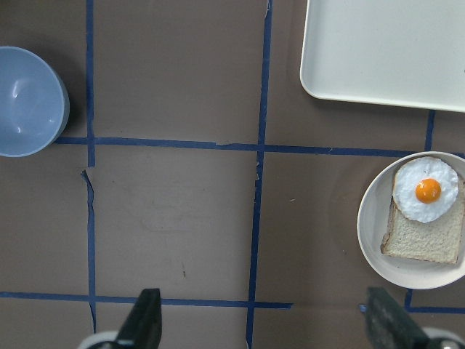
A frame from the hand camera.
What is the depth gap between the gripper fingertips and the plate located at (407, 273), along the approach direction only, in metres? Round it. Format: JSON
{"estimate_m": 0.33}
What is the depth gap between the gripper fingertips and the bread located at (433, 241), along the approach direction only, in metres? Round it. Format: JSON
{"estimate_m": 0.32}
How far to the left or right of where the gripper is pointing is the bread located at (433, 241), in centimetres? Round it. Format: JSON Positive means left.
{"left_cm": -27}
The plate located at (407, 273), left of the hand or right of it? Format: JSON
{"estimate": "right"}
